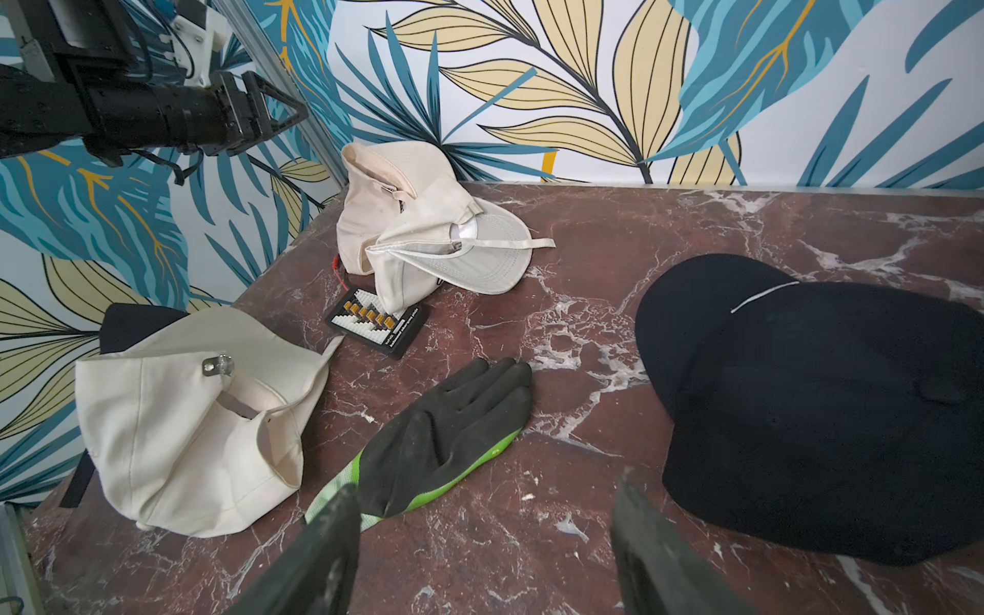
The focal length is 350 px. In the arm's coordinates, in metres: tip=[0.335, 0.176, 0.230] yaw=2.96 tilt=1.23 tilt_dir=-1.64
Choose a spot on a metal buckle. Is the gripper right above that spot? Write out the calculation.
Metal buckle: pixel (217, 365)
Going straight down, the gripper lands at: (570, 592)
Gap right in the image ~ -0.319 m
Gap up in the image ~ 0.166 m
Image right, in the arm's axes = (cos(yaw), sin(yaw)) = (cos(2.96), sin(2.96)) = (-0.984, 0.181)
Image up, in the arm's axes = (-sin(yaw), cos(yaw)) = (-0.181, -0.984)
Move = gap right * image right + gap up * image up = -0.319 * (-0.984, 0.181) + 0.166 * (-0.181, -0.984) = (0.284, -0.221) m
Goal = tip + move = (0.335, 0.176) + (0.284, -0.221) = (0.619, -0.045) m
Distance to move = sqrt(0.284**2 + (-0.221)**2) = 0.360 m
Lined up (within 0.02 m)? 0.360 >= 0.02, so no
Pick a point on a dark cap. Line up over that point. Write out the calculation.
Dark cap: pixel (820, 415)
Going straight down, the gripper lands at: (570, 592)
Gap right in the image ~ 0.146 m
Gap up in the image ~ 0.055 m
Image right, in the arm's axes = (cos(yaw), sin(yaw)) = (cos(2.96), sin(2.96)) = (-0.984, 0.181)
Image up, in the arm's axes = (-sin(yaw), cos(yaw)) = (-0.181, -0.984)
Move = gap right * image right + gap up * image up = 0.146 * (-0.984, 0.181) + 0.055 * (-0.181, -0.984) = (-0.154, -0.028) m
Goal = tip + move = (0.335, 0.176) + (-0.154, -0.028) = (0.181, 0.148) m
Distance to move = sqrt((-0.154)**2 + (-0.028)**2) = 0.157 m
Lined up to begin with (within 0.02 m)? 0.157 >= 0.02, so no
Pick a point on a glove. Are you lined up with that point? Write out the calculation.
Glove: pixel (442, 431)
Going straight down, the gripper lands at: (570, 592)
Gap right in the image ~ -0.104 m
Gap up in the image ~ 0.116 m
Image right, in the arm's axes = (cos(yaw), sin(yaw)) = (cos(2.96), sin(2.96)) = (-0.984, 0.181)
Image up, in the arm's axes = (-sin(yaw), cos(yaw)) = (-0.181, -0.984)
Move = gap right * image right + gap up * image up = -0.104 * (-0.984, 0.181) + 0.116 * (-0.181, -0.984) = (0.081, -0.133) m
Goal = tip + move = (0.335, 0.176) + (0.081, -0.133) = (0.416, 0.043) m
Distance to move = sqrt(0.081**2 + (-0.133)**2) = 0.156 m
Lined up (within 0.02 m)? 0.156 >= 0.02, so no
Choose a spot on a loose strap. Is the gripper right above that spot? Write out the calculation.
Loose strap: pixel (506, 244)
Going straight down, the gripper lands at: (570, 592)
Gap right in the image ~ -0.028 m
Gap up in the image ~ 0.342 m
Image right, in the arm's axes = (cos(yaw), sin(yaw)) = (cos(2.96), sin(2.96)) = (-0.984, 0.181)
Image up, in the arm's axes = (-sin(yaw), cos(yaw)) = (-0.181, -0.984)
Move = gap right * image right + gap up * image up = -0.028 * (-0.984, 0.181) + 0.342 * (-0.181, -0.984) = (-0.034, -0.342) m
Goal = tip + move = (0.335, 0.176) + (-0.034, -0.342) = (0.301, -0.166) m
Distance to move = sqrt((-0.034)**2 + (-0.342)**2) = 0.344 m
Lined up (within 0.02 m)? 0.344 >= 0.02, so no
